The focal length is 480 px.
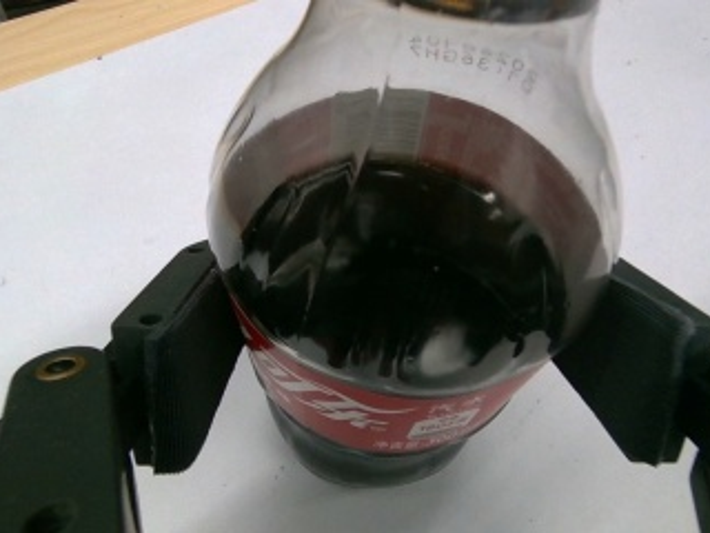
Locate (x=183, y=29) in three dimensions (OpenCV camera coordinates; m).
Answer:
(-0.092, -0.126, 0.255)

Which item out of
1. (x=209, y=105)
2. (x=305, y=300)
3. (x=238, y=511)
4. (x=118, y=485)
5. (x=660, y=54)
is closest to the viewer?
(x=118, y=485)

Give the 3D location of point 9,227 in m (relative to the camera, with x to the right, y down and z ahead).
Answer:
(-0.132, -0.015, 0.182)

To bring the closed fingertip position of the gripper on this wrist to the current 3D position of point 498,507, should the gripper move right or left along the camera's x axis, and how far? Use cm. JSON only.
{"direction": "right", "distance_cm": 3.0}

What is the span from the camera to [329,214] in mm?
69

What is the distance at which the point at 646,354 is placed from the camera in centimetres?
8.1

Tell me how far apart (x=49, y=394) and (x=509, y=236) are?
0.067m

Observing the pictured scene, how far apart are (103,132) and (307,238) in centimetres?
18.5

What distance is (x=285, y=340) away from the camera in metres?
0.075

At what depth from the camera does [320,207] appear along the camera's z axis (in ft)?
0.228

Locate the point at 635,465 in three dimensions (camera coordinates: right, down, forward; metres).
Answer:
(0.087, 0.061, 0.147)

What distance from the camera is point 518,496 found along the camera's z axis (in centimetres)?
14.0

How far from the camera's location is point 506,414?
153 mm

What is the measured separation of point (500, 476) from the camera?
0.470 ft

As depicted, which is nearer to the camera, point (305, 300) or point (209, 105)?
point (305, 300)

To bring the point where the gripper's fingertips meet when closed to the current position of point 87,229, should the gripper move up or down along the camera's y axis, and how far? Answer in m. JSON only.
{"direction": "up", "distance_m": 0.021}

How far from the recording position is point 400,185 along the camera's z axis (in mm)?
67

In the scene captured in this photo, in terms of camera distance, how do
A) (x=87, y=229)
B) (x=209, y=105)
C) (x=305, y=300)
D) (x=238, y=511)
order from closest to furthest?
1. (x=305, y=300)
2. (x=238, y=511)
3. (x=87, y=229)
4. (x=209, y=105)

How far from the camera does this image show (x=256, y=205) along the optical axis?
0.075 metres

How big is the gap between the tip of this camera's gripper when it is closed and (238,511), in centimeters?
7.9

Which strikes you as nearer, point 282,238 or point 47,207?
point 282,238

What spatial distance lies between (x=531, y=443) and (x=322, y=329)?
4.23 inches

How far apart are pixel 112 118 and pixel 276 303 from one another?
18.8 cm

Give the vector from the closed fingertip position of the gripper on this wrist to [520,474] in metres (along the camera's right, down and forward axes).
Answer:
(0.039, 0.056, 0.031)

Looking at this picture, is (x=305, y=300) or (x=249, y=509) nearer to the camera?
(x=305, y=300)

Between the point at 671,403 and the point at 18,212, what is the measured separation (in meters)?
0.217

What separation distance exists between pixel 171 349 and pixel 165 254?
0.115 metres
